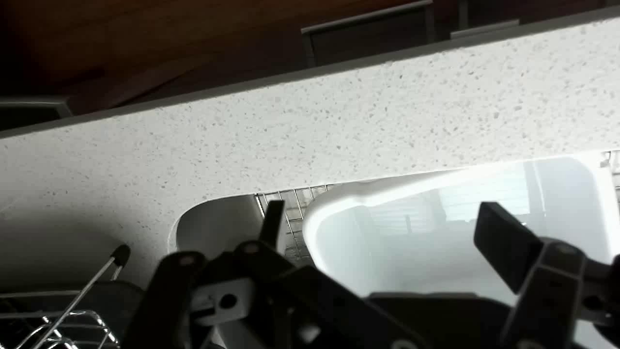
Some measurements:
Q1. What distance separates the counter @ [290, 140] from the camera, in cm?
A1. Approx. 30.9 centimetres.

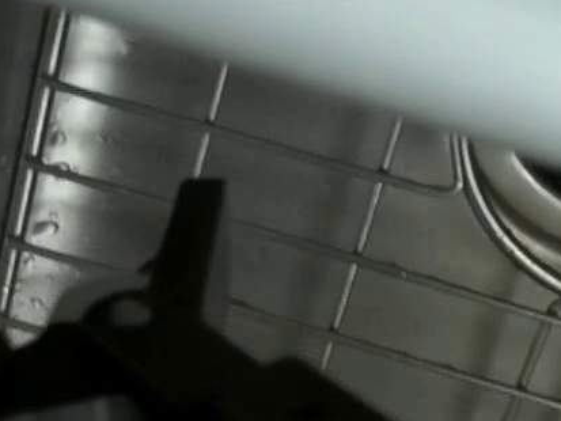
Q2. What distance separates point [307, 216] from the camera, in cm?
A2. Approx. 35.3 centimetres.

